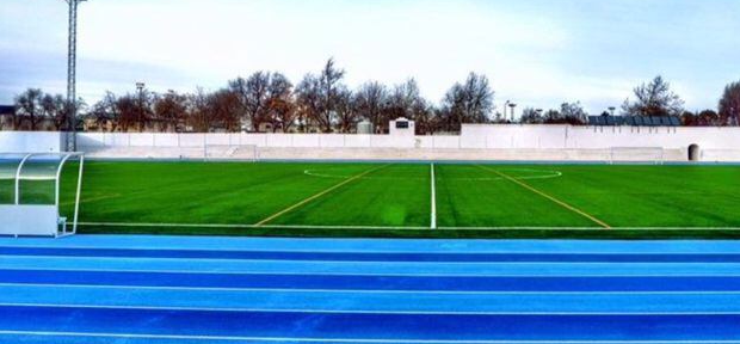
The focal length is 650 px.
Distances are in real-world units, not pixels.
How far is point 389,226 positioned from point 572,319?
7260mm

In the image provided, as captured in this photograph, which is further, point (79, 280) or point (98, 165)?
point (98, 165)

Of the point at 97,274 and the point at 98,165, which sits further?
the point at 98,165

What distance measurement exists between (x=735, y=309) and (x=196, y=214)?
12.7 m

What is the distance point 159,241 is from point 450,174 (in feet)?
75.7

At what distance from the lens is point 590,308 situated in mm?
7701

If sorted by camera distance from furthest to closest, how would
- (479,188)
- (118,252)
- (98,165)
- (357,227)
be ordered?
1. (98,165)
2. (479,188)
3. (357,227)
4. (118,252)

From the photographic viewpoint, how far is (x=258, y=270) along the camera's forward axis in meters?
10.0

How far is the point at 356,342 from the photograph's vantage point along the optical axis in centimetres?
666

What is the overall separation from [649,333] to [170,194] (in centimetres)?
1855

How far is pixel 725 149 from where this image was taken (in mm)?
54315

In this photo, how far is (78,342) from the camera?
6833 mm

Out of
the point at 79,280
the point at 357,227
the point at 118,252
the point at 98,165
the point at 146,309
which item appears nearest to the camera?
the point at 146,309

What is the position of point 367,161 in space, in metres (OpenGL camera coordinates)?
(-0.15, 0.87, -53.64)

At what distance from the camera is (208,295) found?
8623mm

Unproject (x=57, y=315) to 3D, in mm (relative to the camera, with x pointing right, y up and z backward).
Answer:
(-3547, -1629, -7796)

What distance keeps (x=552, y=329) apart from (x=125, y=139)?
62.4 m

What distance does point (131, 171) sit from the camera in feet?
123

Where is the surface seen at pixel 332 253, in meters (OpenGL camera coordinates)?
(-0.62, -1.39, -11.26)

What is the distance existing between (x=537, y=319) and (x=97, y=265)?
22.7 feet

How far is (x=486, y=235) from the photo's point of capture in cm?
1314

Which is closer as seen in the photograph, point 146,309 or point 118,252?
point 146,309

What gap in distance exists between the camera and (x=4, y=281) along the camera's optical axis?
953 cm
